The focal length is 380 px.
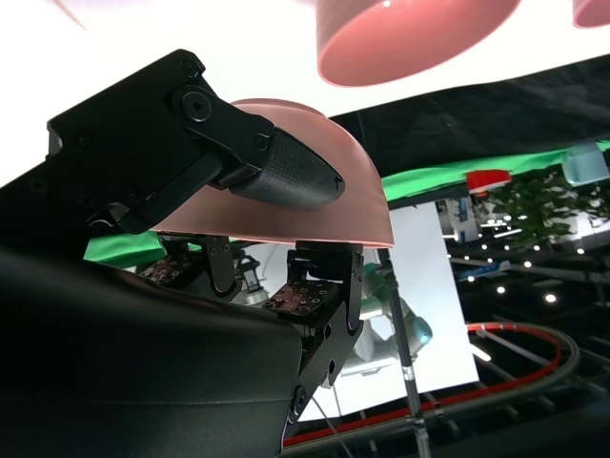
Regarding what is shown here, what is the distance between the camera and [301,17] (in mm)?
273

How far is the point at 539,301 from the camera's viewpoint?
5226 mm

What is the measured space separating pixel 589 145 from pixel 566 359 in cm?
415.2

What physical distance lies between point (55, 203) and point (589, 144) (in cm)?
108.1

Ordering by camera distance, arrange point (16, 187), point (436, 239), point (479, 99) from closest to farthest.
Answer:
point (16, 187) < point (479, 99) < point (436, 239)

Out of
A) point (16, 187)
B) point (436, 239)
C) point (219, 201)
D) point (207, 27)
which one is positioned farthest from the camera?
point (436, 239)

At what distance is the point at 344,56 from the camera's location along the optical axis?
25.1cm

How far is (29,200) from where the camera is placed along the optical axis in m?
0.065

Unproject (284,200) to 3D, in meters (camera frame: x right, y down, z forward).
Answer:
(-0.007, -0.009, 0.111)

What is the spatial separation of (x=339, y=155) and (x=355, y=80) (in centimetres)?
13.8

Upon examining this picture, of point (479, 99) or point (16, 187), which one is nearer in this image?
point (16, 187)

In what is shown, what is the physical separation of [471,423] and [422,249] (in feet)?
9.988

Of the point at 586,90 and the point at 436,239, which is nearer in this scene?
the point at 586,90

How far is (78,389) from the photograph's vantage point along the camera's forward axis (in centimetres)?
5.5

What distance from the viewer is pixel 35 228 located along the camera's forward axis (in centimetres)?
6.5

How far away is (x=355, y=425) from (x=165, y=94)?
13.274 feet

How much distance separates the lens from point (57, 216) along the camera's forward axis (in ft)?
0.218

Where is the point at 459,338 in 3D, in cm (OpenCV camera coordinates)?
(80.8, 56.9, 198.8)

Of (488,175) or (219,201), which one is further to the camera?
(488,175)

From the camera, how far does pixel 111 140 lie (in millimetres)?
73

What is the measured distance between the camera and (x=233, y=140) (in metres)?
0.087

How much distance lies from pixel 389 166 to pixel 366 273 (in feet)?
2.418

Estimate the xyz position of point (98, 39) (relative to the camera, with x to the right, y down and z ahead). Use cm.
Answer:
(-13.4, -12.3, 23.9)
